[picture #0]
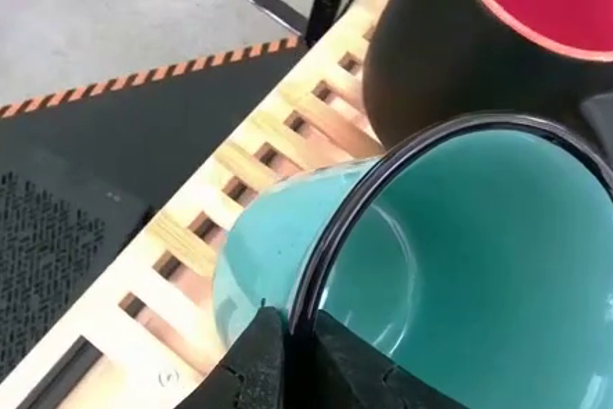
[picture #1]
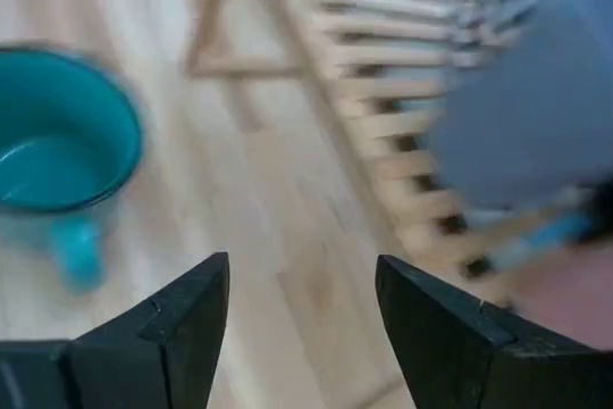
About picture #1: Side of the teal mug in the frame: left.
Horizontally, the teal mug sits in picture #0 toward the right.
